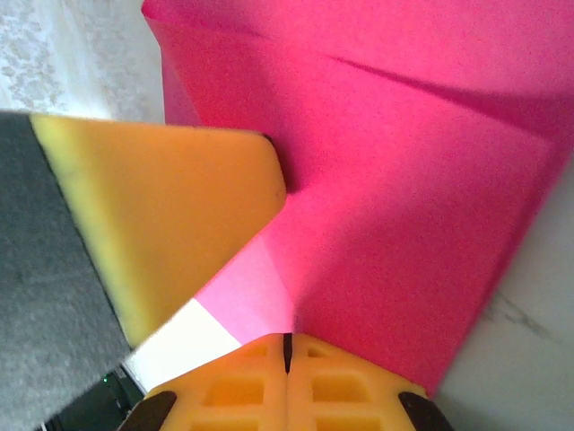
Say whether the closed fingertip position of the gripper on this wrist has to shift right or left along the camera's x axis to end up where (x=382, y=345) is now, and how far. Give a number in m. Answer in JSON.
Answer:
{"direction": "right", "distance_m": 0.018}

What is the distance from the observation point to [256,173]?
66mm

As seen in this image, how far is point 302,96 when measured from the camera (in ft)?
0.210

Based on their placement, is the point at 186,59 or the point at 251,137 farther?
the point at 186,59

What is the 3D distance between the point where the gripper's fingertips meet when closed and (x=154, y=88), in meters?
0.087

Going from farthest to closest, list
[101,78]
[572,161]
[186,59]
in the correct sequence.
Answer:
1. [101,78]
2. [186,59]
3. [572,161]

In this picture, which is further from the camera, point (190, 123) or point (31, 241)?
point (190, 123)

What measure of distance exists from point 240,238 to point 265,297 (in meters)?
0.040

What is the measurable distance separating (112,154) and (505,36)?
0.168ft

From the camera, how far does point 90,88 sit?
152 mm

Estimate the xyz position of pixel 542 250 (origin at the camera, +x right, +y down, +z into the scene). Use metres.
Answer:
(0.032, 0.004, 0.044)

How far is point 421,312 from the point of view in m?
0.061

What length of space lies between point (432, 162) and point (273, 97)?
3.4 centimetres

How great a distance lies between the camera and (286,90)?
0.218 feet

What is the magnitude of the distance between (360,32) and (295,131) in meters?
0.021

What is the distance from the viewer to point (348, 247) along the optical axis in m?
0.068

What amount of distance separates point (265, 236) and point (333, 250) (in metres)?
0.022

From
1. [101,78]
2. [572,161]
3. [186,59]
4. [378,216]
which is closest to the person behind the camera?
[572,161]

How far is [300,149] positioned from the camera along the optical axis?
69 mm

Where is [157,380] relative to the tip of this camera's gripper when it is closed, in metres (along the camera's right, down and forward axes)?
(-0.099, 0.086, 0.172)

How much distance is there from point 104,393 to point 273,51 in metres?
0.411

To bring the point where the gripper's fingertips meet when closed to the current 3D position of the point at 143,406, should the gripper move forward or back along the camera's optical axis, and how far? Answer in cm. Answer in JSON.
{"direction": "back", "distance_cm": 3.4}

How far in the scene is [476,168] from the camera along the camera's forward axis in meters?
0.046

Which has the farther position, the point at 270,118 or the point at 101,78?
the point at 101,78

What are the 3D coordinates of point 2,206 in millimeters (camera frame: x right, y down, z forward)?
(-36, -2, 44)

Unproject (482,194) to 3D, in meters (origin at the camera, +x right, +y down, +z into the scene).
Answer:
(0.026, -0.003, 0.047)

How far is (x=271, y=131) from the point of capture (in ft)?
0.239
